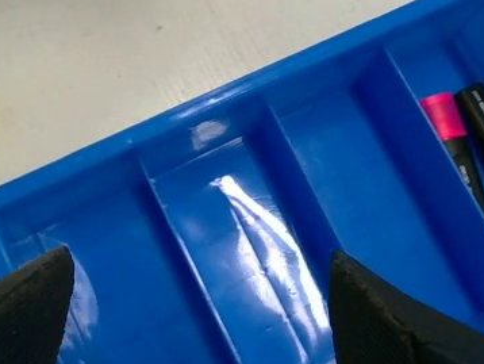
The depth gap between the tray located at x=113, y=161 and the farther spot at pixel x=249, y=257 is 6.6 centimeters.
The depth gap between the spot at pixel x=35, y=321 and the farther spot at pixel x=322, y=192 is 24.9 centimeters.
The depth gap between the spot at pixel x=134, y=133 and the farther spot at pixel x=161, y=250 is 6.8 centimeters.
Measured from the camera, the spot at pixel x=204, y=146 is 34.9 centimeters away.
As far as I can tell, the spot at pixel x=245, y=351 is 33.7 centimeters from the camera.
